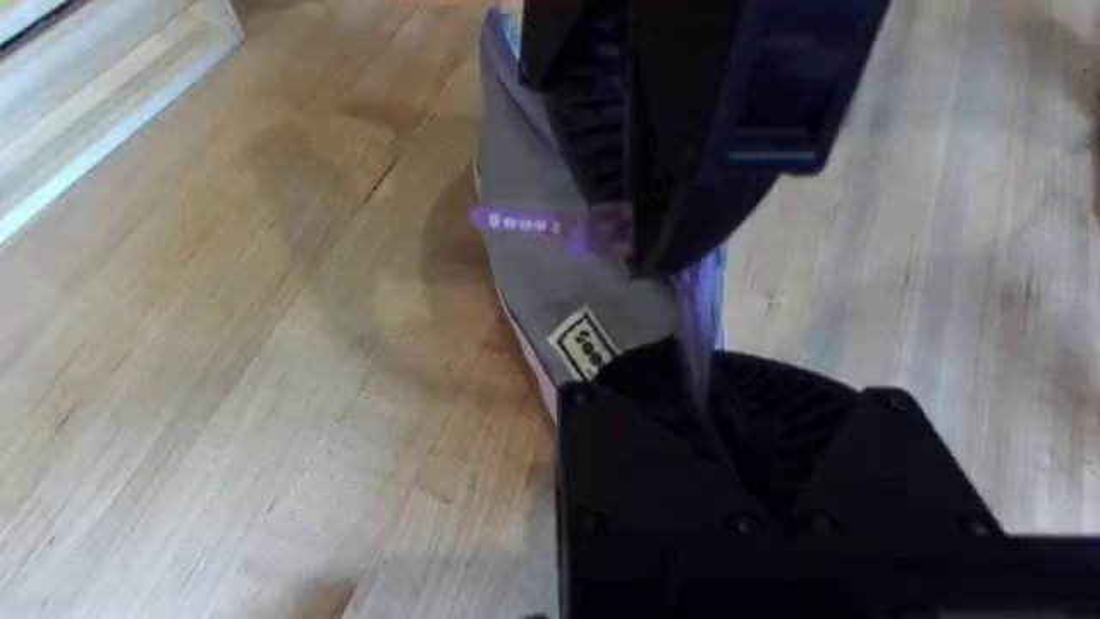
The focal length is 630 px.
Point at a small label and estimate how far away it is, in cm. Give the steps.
Position in the image: (586, 349)
Endpoints: (564, 359), (604, 330)
Apparent size = √((604 - 564)² + (359 - 330)²) = 49 px
True size ≈ 1.7 cm
Depth = focal length × true size / apparent size = 630 × 1.7 / 49 = 21.9 cm
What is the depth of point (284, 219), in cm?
32.0
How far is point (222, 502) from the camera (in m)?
0.258
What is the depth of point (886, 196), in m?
0.349
